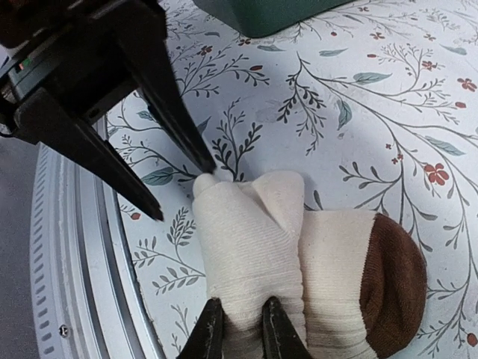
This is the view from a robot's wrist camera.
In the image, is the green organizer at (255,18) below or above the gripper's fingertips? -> above
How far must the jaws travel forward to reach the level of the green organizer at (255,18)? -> 0.193 m
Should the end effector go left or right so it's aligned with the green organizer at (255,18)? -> right
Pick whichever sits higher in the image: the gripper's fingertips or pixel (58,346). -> the gripper's fingertips
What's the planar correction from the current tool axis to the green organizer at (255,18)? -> right by 0.014 m, then up by 0.135 m
